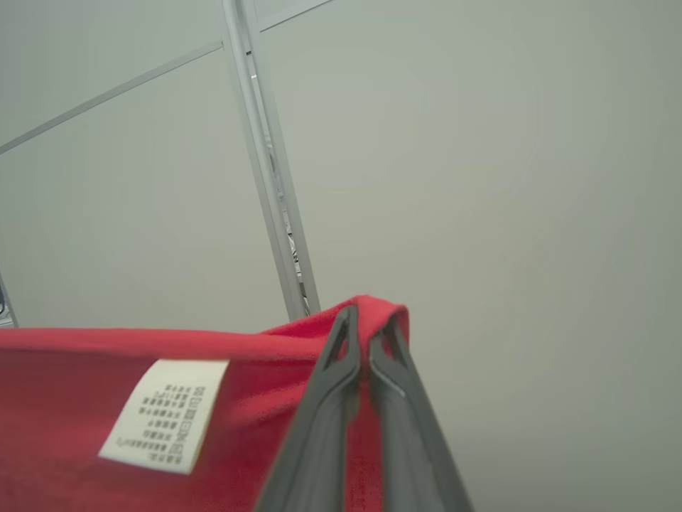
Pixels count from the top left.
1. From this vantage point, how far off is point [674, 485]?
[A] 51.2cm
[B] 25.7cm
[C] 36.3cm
A
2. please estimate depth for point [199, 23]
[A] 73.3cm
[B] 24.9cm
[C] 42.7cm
A
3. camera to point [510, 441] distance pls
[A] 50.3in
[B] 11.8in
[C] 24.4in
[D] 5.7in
C
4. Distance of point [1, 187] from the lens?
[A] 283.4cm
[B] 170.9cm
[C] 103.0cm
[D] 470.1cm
C
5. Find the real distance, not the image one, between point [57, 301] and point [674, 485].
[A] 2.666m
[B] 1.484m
B
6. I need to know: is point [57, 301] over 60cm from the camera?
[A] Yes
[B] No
A
